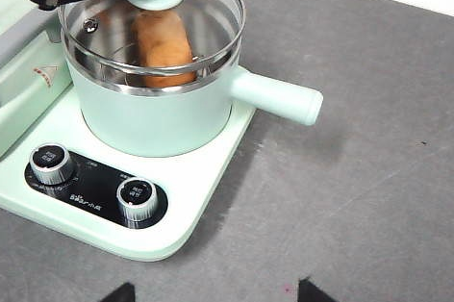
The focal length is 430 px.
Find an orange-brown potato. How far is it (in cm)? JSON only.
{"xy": [163, 44], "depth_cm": 37.3}
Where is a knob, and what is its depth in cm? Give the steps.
Pixel: (52, 164)
Edges: (42, 145), (61, 183)
Apparent span = sqrt((61 - 42)^2 + (183 - 145)^2) = 42 px
Physical span ≈ 3.7 cm
Distance = focal length * physical span / apparent span = 430 * 3.7 / 42 = 37.9 cm
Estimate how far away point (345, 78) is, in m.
0.575
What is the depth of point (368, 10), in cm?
66.8
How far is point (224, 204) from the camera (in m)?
0.450
